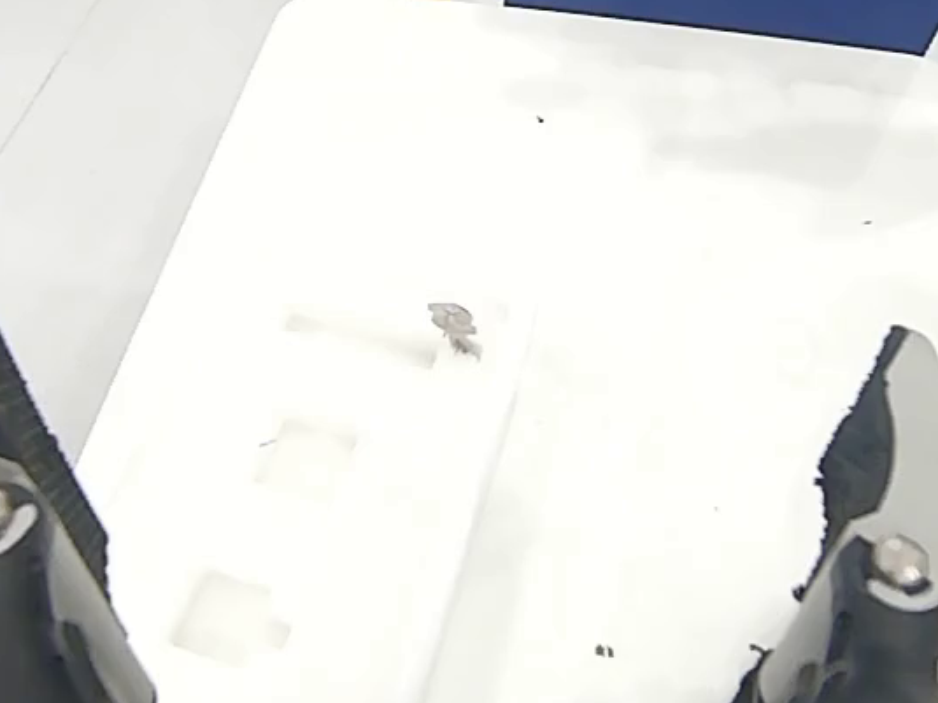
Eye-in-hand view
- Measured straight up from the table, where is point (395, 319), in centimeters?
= 3
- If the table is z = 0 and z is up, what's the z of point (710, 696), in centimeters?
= 0
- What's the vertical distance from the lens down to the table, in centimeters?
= 45
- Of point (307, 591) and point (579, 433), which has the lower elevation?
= point (579, 433)
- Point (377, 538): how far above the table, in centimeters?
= 3
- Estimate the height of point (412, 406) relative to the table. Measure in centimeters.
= 3
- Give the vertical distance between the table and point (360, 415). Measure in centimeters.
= 3
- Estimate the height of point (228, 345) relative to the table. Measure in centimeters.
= 3
